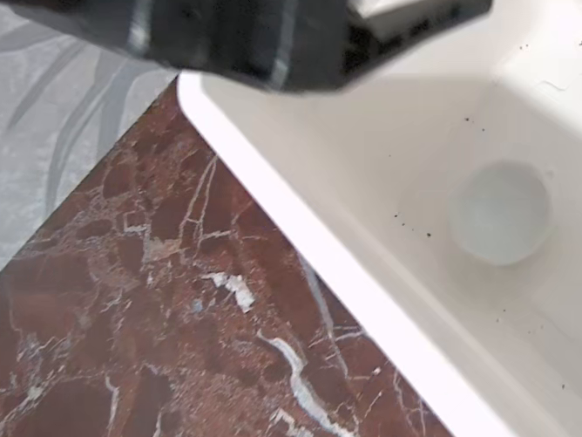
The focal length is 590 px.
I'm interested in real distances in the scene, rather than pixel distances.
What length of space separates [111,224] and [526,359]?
374mm

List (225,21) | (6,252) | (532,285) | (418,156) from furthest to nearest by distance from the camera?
(6,252) → (418,156) → (532,285) → (225,21)

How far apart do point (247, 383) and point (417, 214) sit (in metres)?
0.15

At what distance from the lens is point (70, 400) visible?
509mm

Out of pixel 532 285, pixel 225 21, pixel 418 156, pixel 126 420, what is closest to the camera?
pixel 225 21

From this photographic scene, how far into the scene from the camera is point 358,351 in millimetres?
388

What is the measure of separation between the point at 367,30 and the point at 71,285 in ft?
1.56

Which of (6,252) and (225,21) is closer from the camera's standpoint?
(225,21)

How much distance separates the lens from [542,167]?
0.35 m

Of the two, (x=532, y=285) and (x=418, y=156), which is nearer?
(x=532, y=285)

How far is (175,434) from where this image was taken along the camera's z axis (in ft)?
1.46

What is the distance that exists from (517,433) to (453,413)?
1.9 centimetres

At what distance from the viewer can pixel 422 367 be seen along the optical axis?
0.18m

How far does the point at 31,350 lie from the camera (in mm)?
554

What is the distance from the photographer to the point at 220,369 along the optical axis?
443 mm

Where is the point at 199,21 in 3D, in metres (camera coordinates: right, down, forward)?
(-0.017, -0.037, 0.125)

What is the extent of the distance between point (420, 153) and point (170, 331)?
0.22 m

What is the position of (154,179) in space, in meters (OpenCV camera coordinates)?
(-0.109, -0.034, 0.556)

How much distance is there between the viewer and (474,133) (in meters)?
0.39

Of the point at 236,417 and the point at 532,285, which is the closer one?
the point at 532,285

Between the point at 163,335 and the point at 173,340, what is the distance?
0.040 feet

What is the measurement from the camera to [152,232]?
532 millimetres

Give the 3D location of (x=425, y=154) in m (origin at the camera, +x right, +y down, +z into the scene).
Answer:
(0.095, -0.042, 0.407)
